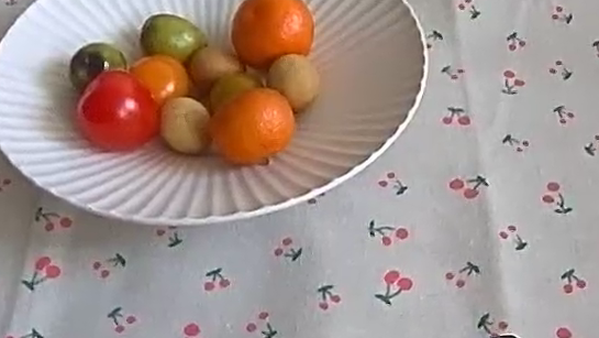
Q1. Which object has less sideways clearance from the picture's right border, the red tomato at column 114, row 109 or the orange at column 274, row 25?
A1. the orange

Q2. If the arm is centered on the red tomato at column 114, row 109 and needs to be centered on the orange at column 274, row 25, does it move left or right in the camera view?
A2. right

